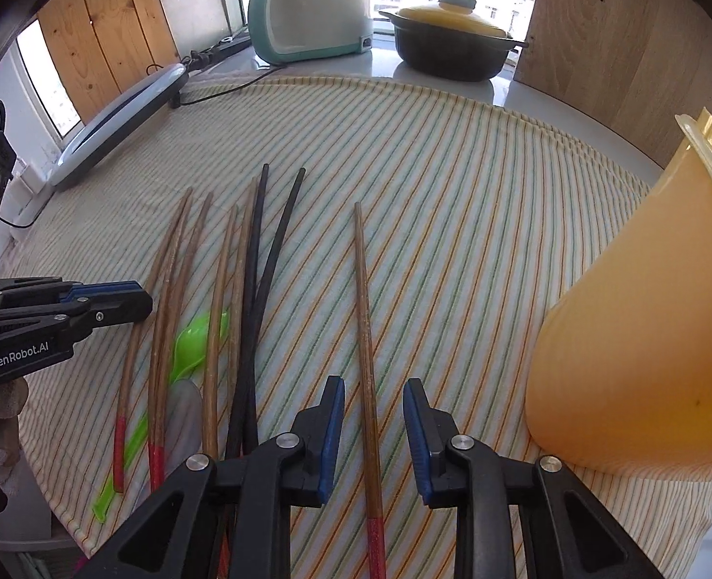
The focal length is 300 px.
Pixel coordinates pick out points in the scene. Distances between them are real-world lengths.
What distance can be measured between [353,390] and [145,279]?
0.156m

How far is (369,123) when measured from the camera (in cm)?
23.0

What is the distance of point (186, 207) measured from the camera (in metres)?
0.194

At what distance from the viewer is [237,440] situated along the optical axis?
117 millimetres

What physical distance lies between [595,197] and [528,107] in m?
0.166

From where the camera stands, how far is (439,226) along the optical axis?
0.176 metres

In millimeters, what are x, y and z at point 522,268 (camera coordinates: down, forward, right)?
(-14, 162, 102)

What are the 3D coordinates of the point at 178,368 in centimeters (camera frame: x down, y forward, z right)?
(4.1, 13.6, -9.7)

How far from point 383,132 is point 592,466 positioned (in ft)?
0.887

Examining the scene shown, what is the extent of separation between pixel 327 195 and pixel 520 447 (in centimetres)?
18.7

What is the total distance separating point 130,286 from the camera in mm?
143

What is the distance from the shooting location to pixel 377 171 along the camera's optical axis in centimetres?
20.0

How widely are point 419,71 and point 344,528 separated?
1.468 ft

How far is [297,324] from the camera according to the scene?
150mm

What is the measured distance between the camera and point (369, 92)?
25.9cm

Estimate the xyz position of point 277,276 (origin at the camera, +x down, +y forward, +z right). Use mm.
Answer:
(-7, 163, -44)

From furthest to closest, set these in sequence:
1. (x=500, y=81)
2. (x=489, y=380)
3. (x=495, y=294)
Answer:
1. (x=500, y=81)
2. (x=495, y=294)
3. (x=489, y=380)

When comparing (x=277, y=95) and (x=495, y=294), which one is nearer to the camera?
(x=495, y=294)

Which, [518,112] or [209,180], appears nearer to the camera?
[209,180]

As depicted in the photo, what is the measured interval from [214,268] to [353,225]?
89mm

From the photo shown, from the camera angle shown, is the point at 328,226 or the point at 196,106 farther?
the point at 196,106

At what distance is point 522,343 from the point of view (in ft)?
0.462

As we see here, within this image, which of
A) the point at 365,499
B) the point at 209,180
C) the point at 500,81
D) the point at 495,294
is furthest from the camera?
the point at 500,81
